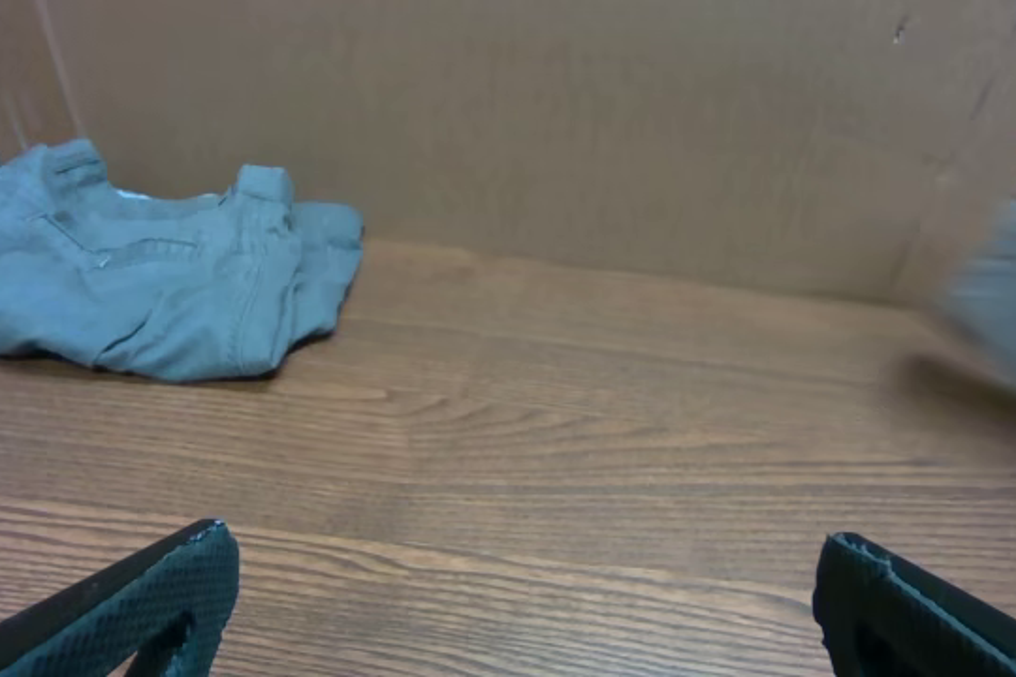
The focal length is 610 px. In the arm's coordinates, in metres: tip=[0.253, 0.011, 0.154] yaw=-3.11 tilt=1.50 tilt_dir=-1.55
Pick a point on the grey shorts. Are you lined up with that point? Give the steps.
Grey shorts: at (172, 290)
Going straight down, the gripper lands: below the image
Error right in the image ≈ -0.226 m
Error up in the image ≈ 0.303 m
Image right, in the arm's axes = (cos(yaw), sin(yaw)) = (cos(-3.11), sin(-3.11)) = (-1.000, -0.032)
Image up, in the arm's axes = (-sin(yaw), cos(yaw)) = (0.032, -1.000)
Move = error right × image right + error up × image up = -0.226 × (-1.000, -0.032) + 0.303 × (0.032, -1.000) = (0.236, -0.296) m
Target = tip + move = (0.253, 0.011) + (0.236, -0.296) = (0.489, -0.285) m
Length of the move = √(0.236² + (-0.296)²) = 0.379 m
Lined up (within 0.02 m)? 0.379 ≥ 0.02, so no
